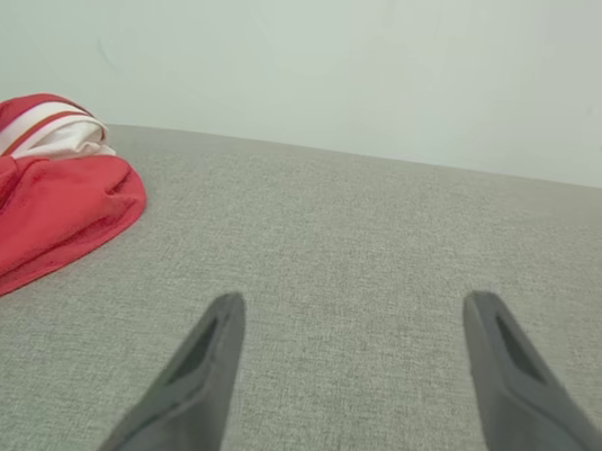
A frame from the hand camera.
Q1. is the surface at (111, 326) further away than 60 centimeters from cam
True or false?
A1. False

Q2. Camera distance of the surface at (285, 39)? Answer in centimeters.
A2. 64.6 centimeters

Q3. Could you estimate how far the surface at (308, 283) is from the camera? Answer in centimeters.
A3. 29.6 centimeters

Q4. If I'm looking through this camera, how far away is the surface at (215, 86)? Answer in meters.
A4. 0.679 meters

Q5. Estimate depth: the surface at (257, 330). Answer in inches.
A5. 10.4 inches

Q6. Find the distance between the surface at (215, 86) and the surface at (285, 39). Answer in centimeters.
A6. 10.0 centimeters

